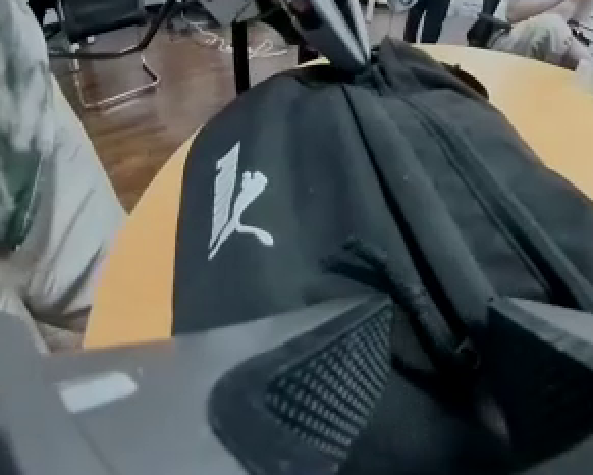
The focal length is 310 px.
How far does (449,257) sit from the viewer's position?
0.12 meters

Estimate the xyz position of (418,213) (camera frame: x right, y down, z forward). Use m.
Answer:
(0.050, -0.009, 0.125)

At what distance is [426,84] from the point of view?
23.1cm

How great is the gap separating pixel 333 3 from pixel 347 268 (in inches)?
8.92

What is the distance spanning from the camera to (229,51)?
2.33m

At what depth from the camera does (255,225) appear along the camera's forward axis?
6.01 inches

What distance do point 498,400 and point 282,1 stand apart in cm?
29.2

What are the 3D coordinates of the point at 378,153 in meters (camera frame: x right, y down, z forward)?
(0.038, -0.040, 0.145)

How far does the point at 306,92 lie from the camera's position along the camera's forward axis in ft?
0.68

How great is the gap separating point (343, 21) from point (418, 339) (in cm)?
25.3

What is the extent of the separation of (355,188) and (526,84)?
18.11 inches

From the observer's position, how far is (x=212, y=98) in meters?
1.85

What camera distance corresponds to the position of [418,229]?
0.12 metres

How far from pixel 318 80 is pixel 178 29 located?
10.661 ft

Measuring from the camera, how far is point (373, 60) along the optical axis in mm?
263

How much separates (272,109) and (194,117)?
1.71m

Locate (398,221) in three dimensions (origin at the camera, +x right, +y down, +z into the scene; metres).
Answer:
(0.043, -0.006, 0.130)

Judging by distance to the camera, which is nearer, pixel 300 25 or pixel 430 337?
pixel 430 337

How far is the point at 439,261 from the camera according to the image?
0.384ft
